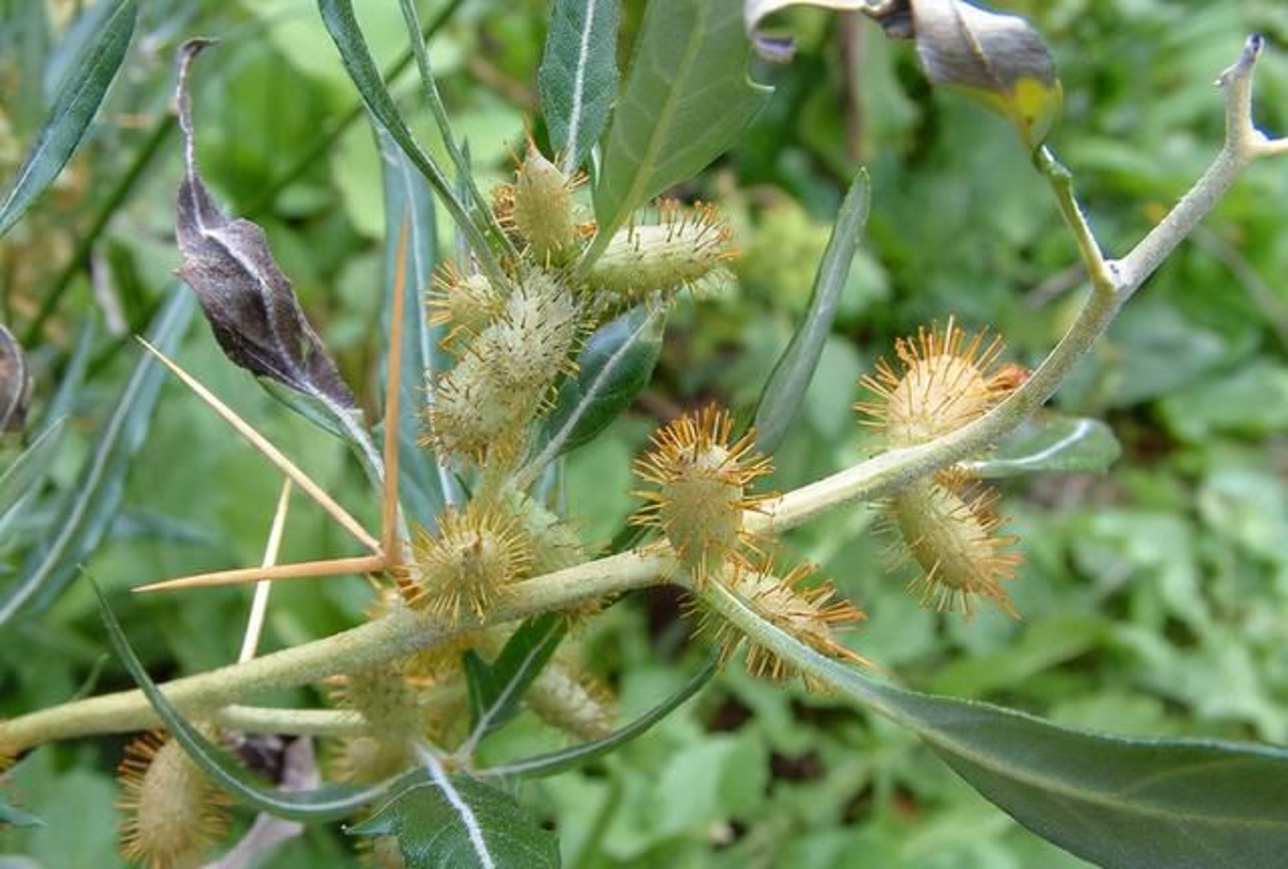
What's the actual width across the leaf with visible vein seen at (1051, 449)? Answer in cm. 0.5
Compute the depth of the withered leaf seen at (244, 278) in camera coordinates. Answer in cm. 14.7
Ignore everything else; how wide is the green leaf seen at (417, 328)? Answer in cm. 0.5
